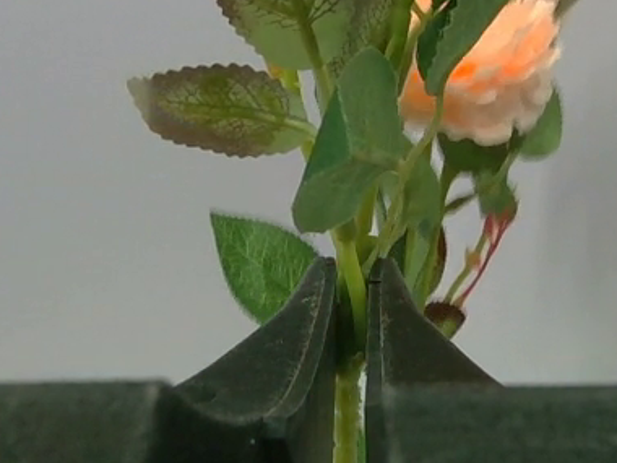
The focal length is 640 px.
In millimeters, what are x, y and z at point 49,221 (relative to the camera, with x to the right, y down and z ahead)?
(-176, -8, 460)

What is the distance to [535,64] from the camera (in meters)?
0.177

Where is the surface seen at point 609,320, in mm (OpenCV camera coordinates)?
(177, 53, 360)

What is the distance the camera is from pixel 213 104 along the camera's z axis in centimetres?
10.2

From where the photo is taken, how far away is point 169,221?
0.501 meters

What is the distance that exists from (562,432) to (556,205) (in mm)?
370

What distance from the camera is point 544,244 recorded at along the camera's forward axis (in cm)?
39.0

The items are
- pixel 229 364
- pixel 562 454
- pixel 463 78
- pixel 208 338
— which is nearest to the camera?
pixel 562 454

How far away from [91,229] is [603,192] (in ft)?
1.140

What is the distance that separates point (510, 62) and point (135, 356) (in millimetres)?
431

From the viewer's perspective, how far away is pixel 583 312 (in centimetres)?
37.6

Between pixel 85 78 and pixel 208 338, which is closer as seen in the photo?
pixel 85 78

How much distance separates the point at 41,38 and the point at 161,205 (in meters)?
0.142

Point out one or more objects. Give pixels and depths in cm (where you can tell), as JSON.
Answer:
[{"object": "peach bloom", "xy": [500, 65], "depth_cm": 17.5}, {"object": "leafy flower stem", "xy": [346, 447]}]

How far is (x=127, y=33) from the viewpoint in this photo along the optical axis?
0.436 meters

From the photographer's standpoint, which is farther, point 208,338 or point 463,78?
point 208,338

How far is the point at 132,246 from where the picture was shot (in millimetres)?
497

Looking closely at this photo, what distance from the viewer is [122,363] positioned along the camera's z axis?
0.528 m
